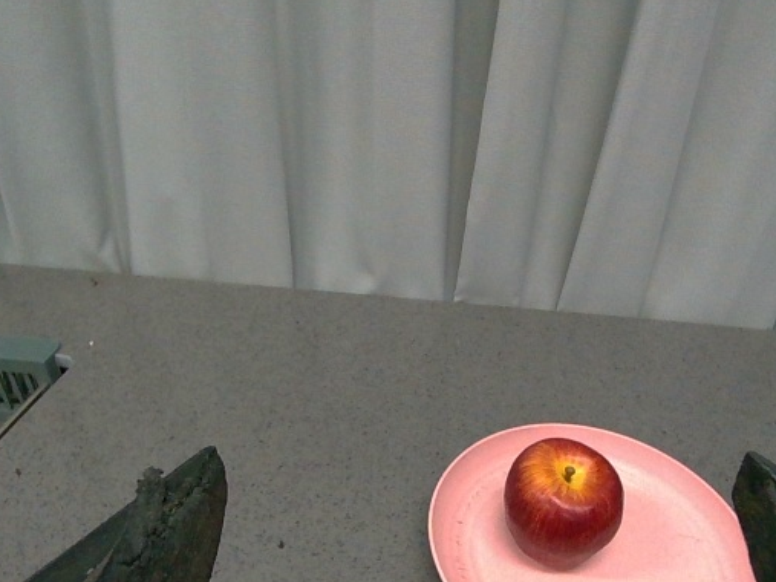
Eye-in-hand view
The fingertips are 0.283 m off the tabletop.
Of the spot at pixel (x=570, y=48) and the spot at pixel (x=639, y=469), the spot at pixel (x=570, y=48) is higher.
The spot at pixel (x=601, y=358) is 0.000 m above the tabletop.
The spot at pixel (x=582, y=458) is 0.079 m above the tabletop.
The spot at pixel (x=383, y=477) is 0.000 m above the tabletop.
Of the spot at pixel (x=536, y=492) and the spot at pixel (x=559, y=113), the spot at pixel (x=559, y=113) is higher.
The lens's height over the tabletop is 0.354 m.
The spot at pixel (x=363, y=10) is 0.312 m above the tabletop.
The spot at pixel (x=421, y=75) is 0.257 m above the tabletop.
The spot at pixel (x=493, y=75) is 0.263 m above the tabletop.
